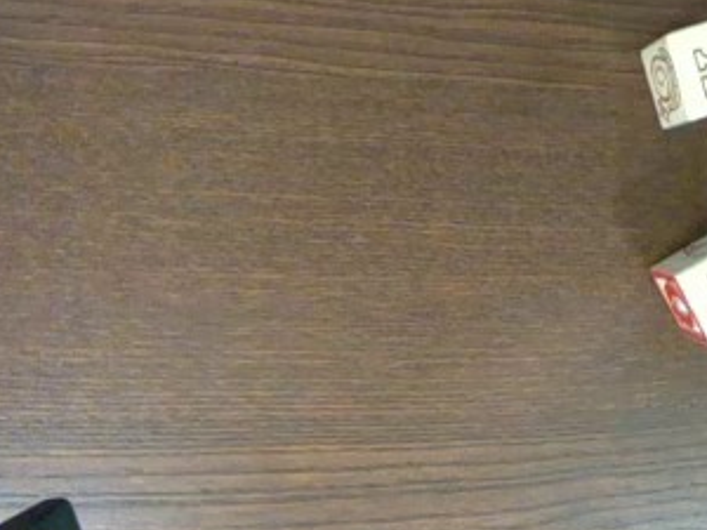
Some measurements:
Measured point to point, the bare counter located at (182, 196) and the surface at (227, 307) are 4cm apart.
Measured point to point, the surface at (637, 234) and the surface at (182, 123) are 17cm apart.
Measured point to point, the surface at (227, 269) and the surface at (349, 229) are 5cm apart.
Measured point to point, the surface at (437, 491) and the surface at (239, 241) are 12cm apart.
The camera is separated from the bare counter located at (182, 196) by 29cm.
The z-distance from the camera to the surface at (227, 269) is 29cm.
